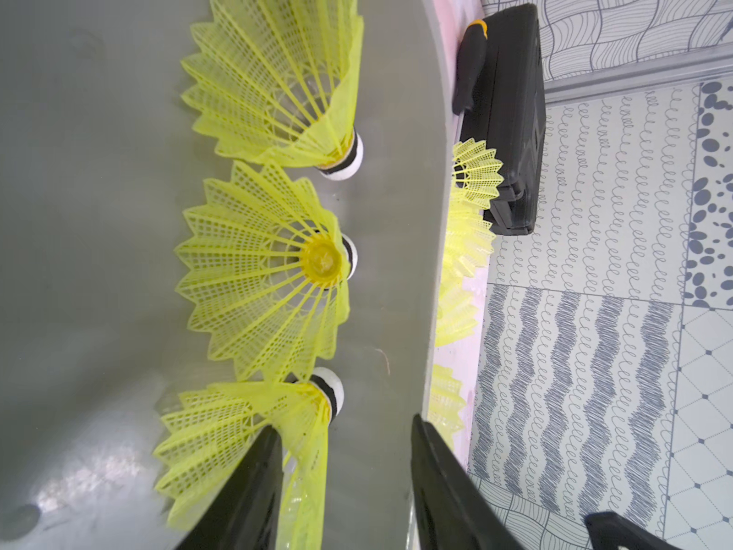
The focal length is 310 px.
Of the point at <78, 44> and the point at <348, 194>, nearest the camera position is the point at <78, 44>.
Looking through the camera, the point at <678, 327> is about 48.8 centimeters away.
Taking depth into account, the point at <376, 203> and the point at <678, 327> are 57.1 centimeters apart.
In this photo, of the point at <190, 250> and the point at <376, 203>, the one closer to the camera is the point at <190, 250>.
